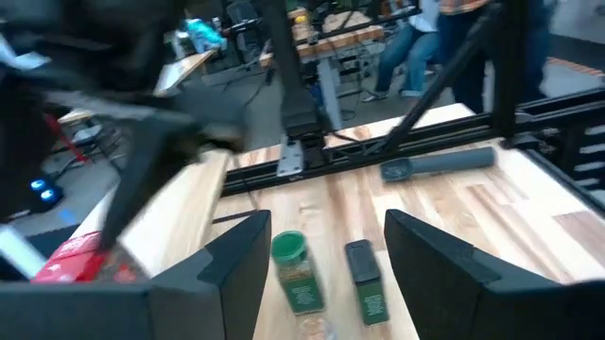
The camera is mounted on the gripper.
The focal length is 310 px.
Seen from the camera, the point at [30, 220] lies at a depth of 2822 mm.
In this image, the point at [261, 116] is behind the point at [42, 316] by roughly 3366 mm.
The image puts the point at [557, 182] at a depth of 461 mm.
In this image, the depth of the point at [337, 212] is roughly 538 mm.
